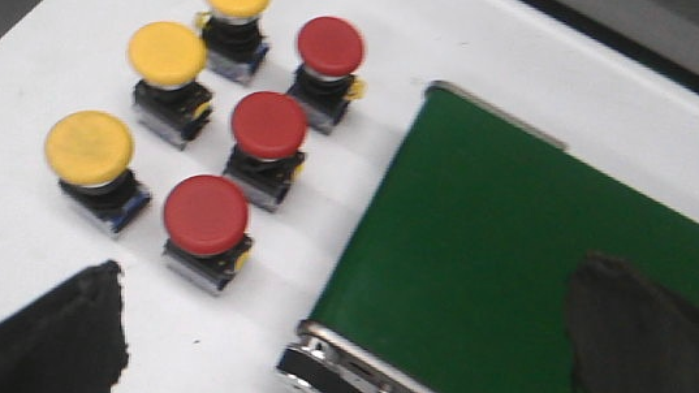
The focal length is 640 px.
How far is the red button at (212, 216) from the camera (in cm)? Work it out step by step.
Real size: about 3.7 cm
Opposite edges: (163, 216), (247, 216)
Size in pixels = 247 - 163 = 84 px
Depth = focal length * real size / size in pixels = 640 * 3.7 / 84 = 28.2 cm
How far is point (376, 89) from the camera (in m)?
0.42
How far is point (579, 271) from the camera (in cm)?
10.5
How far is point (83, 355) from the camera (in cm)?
8.8
